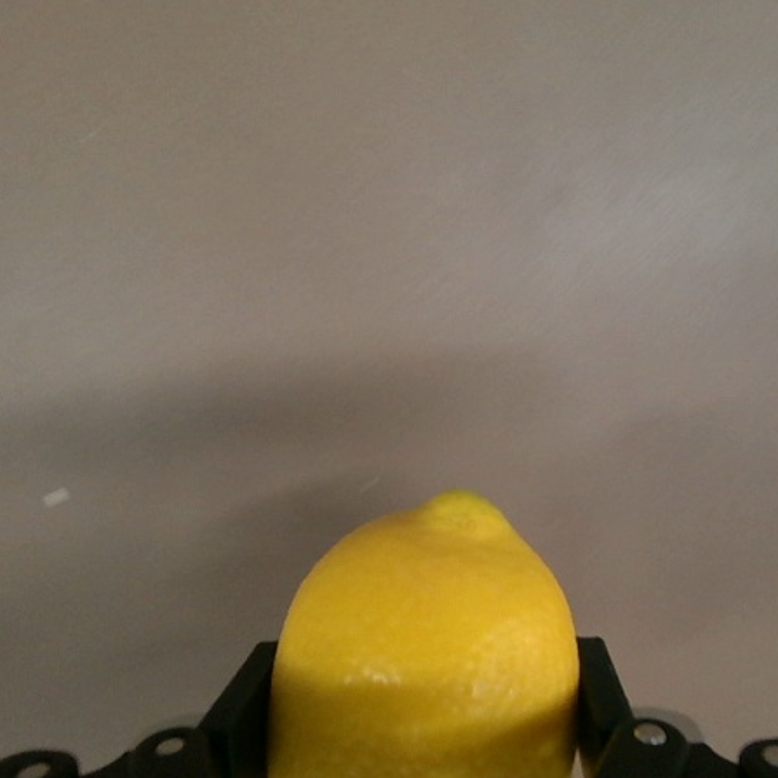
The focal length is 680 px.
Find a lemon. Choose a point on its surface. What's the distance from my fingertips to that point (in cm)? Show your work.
Where the fingertips would meet: at (429, 665), depth ~ 16.4 cm
Lemon: at (425, 670), depth ~ 11.7 cm
Forward = object depth - fingertip depth = 11.7 - 16.4 = -4.7 cm
Right of the fingertips ~ 0.2 cm
Down from the fingertips ~ -1.6 cm
Straight-line distance = sqrt(forward**2 + right**2 + down**2) = sqrt((-4.7)**2 + 0.2**2 + (-1.6)**2) = 5.0 cm
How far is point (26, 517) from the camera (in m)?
0.245
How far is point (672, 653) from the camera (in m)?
0.258
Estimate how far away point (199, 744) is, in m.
0.111
